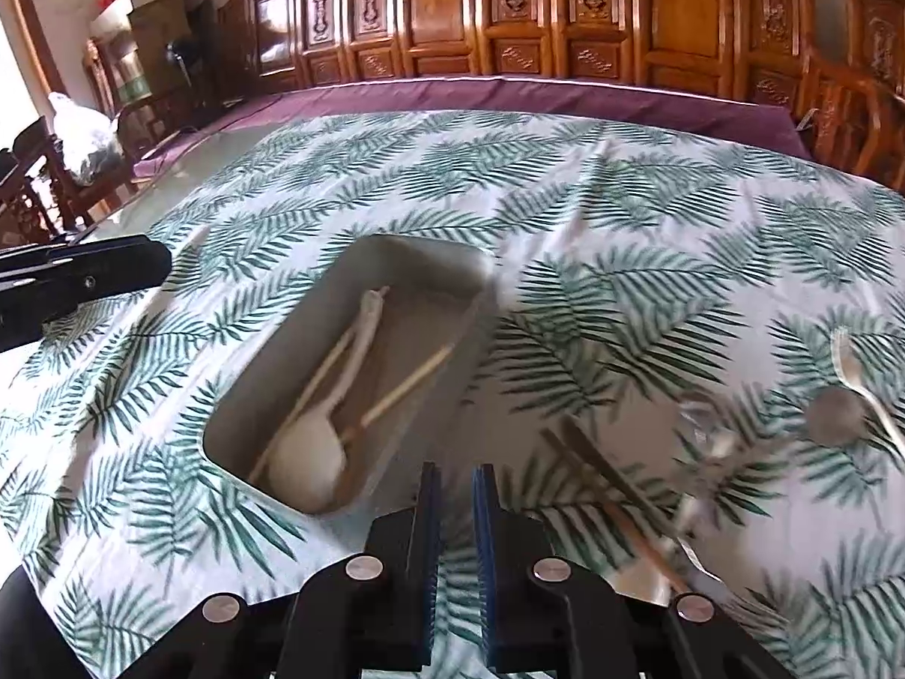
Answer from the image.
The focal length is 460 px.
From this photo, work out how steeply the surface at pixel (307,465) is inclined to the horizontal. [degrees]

19°

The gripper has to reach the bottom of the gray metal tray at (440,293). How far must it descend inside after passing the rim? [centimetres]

5.1 centimetres

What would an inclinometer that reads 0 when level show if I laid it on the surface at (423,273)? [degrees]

79°

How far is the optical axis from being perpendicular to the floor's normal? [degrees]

46°

